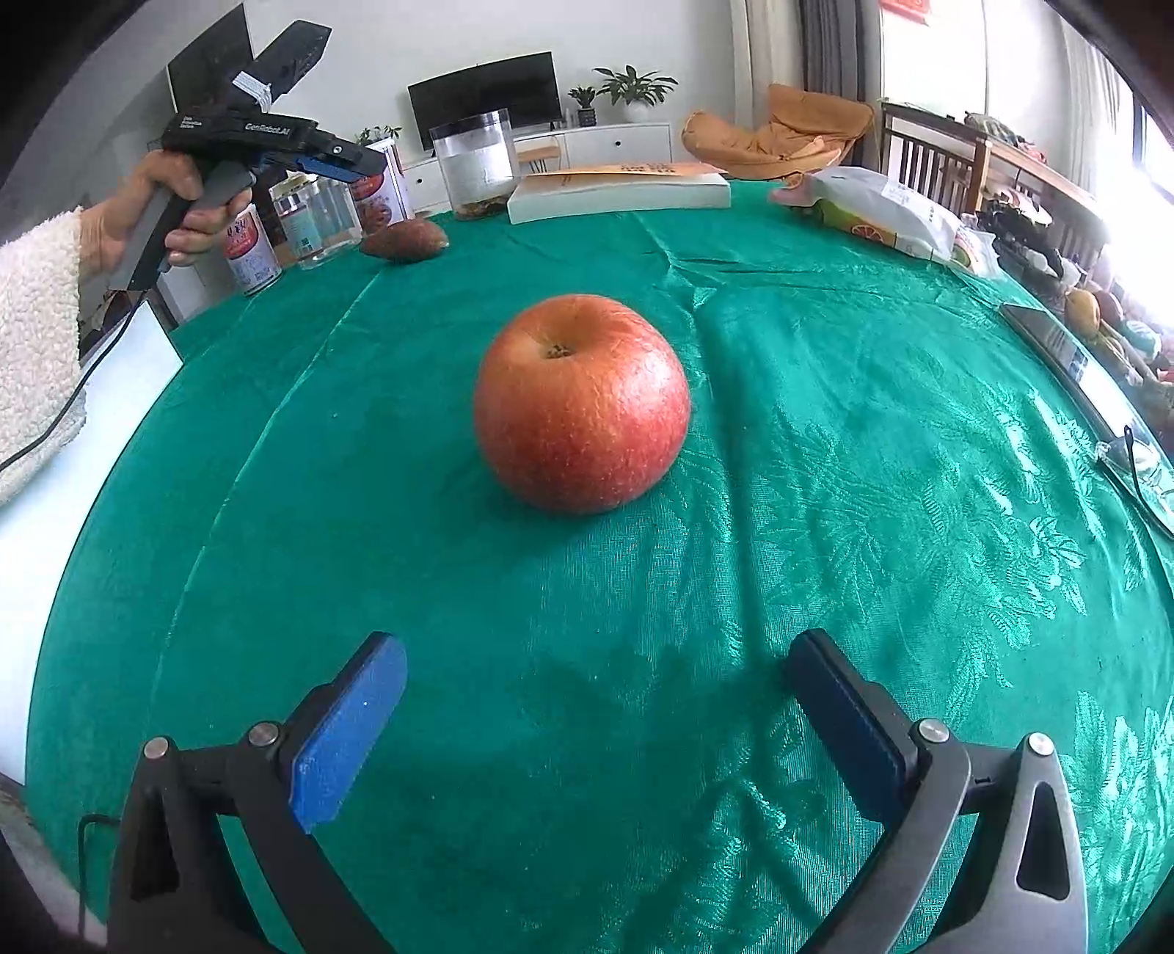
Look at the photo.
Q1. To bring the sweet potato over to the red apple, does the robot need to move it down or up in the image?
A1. down

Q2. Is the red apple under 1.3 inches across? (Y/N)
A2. N

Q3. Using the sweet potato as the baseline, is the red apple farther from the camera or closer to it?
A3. closer

